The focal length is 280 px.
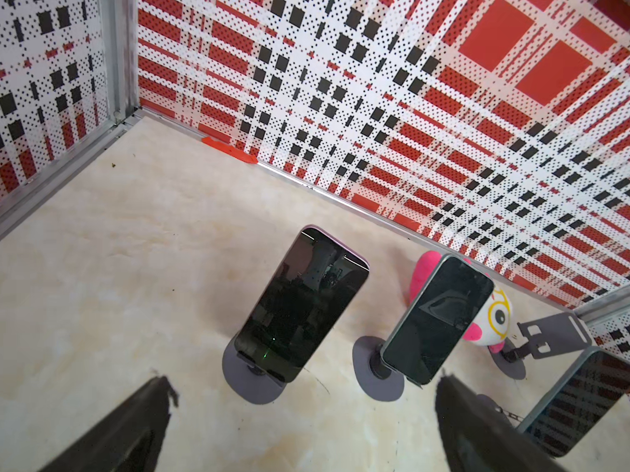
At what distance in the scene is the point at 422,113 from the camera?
51.5cm

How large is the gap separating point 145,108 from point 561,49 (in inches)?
27.76

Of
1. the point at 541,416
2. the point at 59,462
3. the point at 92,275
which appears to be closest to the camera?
the point at 59,462

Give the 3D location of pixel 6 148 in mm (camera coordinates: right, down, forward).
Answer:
(-391, -104, 337)

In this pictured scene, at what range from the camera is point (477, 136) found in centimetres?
53.5

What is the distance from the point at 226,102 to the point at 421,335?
1.617 feet

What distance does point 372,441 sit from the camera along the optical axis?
1.134 feet

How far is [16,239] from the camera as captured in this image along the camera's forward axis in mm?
298

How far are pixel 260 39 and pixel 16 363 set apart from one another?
492 mm

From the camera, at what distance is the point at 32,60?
0.329 metres

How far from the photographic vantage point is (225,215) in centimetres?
44.7

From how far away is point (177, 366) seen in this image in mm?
299

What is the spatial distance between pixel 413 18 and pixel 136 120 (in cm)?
48.9

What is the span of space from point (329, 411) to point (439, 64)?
1.649 feet

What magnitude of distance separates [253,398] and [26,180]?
0.428m

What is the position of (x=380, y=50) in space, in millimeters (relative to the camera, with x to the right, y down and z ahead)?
(102, -276, 450)

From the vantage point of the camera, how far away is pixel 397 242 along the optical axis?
0.607m

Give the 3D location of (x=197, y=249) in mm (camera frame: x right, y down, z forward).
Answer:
(-166, 18, 390)

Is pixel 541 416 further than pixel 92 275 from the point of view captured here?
Yes

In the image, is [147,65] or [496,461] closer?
[496,461]

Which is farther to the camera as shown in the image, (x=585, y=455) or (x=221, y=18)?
(x=585, y=455)

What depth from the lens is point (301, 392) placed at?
34.1 centimetres

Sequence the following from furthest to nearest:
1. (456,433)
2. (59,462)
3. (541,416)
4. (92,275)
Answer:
(541,416) > (92,275) > (456,433) > (59,462)
